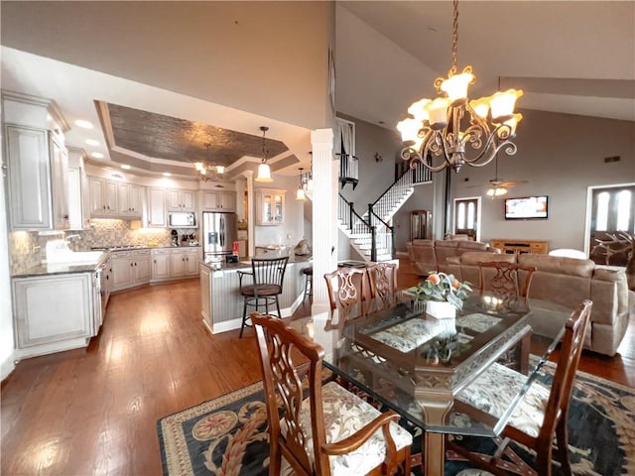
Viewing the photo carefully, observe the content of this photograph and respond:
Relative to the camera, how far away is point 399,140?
9773mm

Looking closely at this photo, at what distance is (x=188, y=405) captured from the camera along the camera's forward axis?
196cm

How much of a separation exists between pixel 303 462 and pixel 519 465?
127cm

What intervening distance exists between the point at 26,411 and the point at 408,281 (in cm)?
612

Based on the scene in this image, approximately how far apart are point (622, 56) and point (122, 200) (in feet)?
31.0

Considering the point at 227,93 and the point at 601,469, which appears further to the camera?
the point at 227,93

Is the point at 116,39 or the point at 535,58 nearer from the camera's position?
the point at 116,39

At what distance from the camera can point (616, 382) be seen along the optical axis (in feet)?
7.20

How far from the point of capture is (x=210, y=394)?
2.09 meters

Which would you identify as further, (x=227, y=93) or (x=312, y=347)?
(x=227, y=93)

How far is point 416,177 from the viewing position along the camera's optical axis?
30.5ft

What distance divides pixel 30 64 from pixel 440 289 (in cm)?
354

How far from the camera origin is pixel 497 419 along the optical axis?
104cm

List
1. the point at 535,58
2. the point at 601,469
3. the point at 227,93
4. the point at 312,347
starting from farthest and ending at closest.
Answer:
the point at 535,58, the point at 227,93, the point at 601,469, the point at 312,347

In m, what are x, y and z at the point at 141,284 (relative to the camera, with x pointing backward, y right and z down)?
(-5.82, -4.09, 1.07)

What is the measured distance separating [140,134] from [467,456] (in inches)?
220

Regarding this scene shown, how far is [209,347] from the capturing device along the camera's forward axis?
9.48ft

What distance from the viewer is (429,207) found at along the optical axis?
9.98 m

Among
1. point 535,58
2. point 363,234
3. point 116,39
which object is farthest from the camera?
point 363,234

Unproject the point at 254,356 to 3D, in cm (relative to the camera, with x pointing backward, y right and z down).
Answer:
(-270, -68, 128)

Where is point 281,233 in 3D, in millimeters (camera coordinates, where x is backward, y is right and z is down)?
(-6281, -908, -112)

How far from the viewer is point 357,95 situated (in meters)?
6.95

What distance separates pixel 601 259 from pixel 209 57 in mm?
9985
